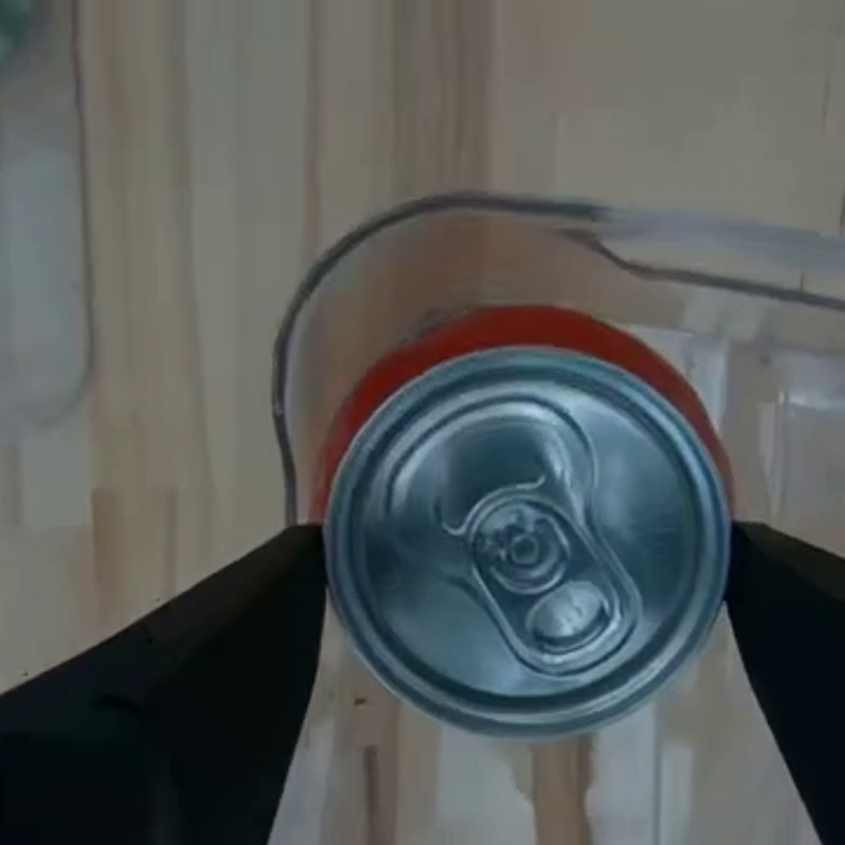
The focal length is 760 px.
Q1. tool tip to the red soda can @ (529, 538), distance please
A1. 0.7 cm

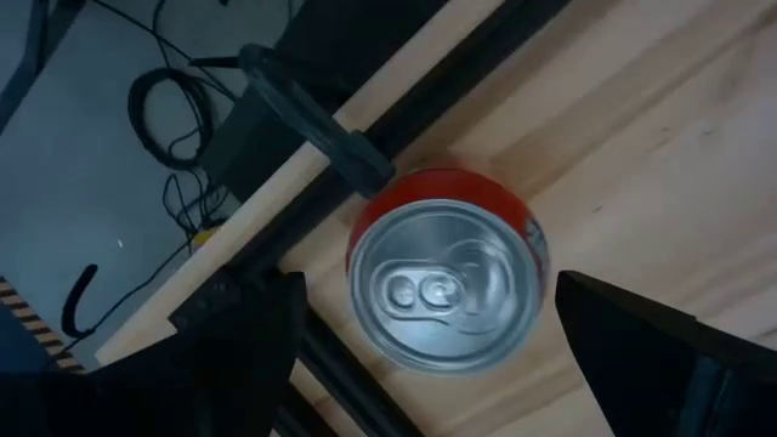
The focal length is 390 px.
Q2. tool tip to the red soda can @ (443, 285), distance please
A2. 0.5 cm

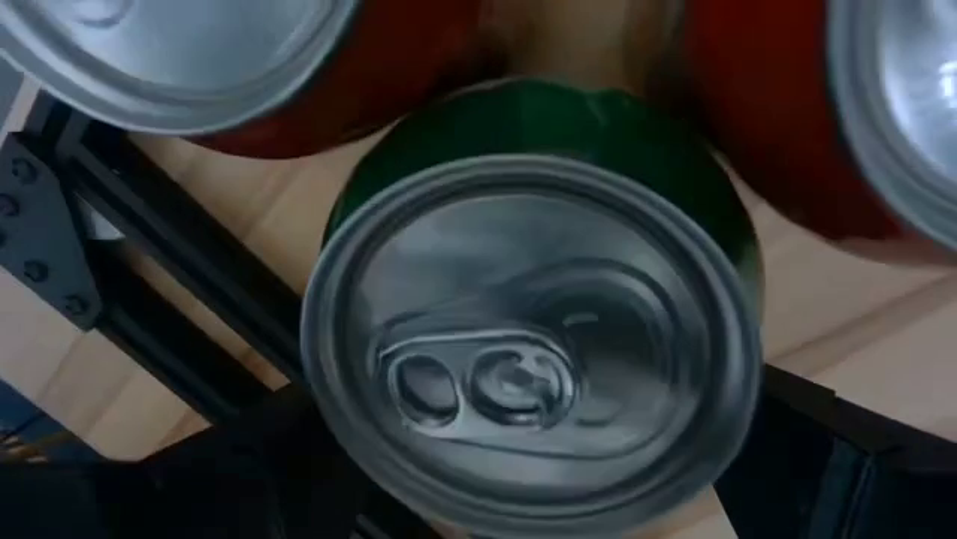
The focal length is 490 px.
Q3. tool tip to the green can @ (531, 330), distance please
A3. 5.1 cm

